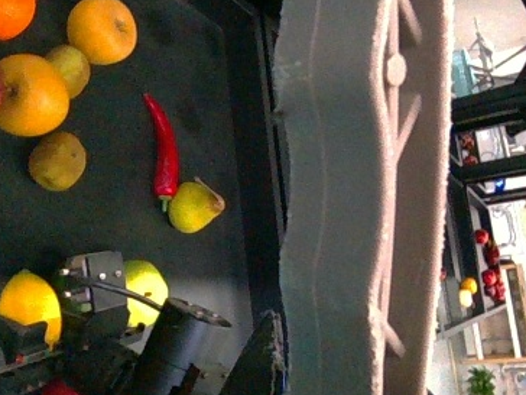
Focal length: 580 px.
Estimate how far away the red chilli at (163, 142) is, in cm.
81.7
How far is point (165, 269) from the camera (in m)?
0.776
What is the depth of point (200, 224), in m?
0.804
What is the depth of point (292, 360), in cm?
6.5
